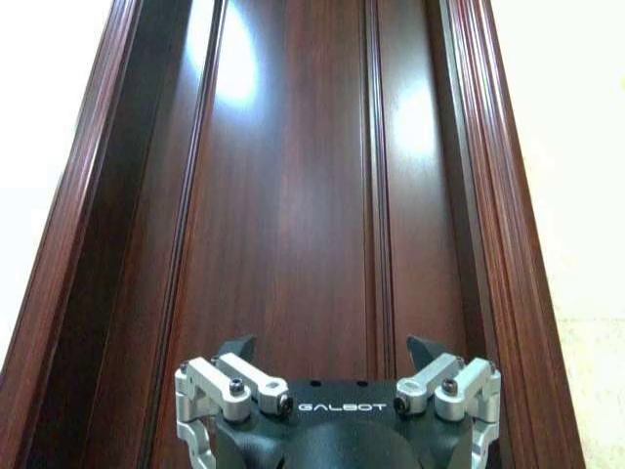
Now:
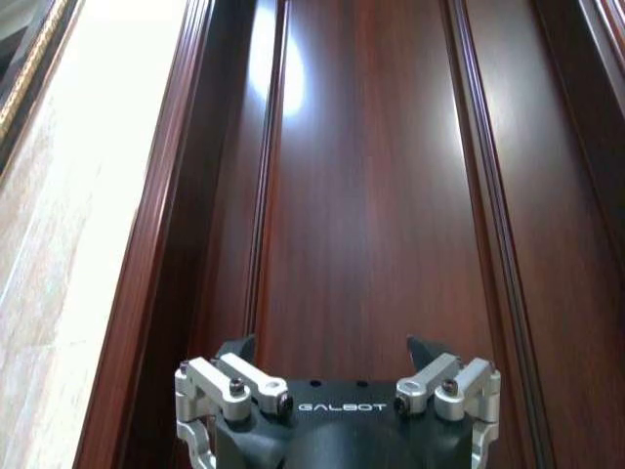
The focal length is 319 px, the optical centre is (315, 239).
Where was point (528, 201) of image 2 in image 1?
[406, 231]
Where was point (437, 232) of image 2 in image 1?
[334, 248]
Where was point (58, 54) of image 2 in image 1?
out of view
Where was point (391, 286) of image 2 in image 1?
[292, 293]
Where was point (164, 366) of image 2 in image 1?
[81, 354]
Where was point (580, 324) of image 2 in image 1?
[428, 337]
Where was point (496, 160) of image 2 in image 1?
[387, 191]
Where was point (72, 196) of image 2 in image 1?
out of view
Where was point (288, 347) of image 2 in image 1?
[200, 340]
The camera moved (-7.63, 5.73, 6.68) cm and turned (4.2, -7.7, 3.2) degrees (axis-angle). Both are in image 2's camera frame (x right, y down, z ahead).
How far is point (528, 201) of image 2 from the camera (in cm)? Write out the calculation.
In image 1: (406, 231)
Lens distortion: small, but non-square pixels can throw off triangulation
Estimated depth ≈ 44.7 cm
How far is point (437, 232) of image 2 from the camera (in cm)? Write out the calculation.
In image 1: (334, 248)
Lens distortion: small
Corrected for the turn = (334, 248) rotated by (-4.2, 7.7, -3.2) degrees = (379, 270)
Parallax in x = 379 − 437 = -58 px
Pixels from centre = 379 − 315 = 64 px
Depth = (focal length × move right − pixels from centre × move ahead) / parallax = (319 × (-7.63) − 64 × 6.68) / (-58) = (-2433.97 − 427.52) / (-58) = -2861.49 / (-58) = 49.3 cm
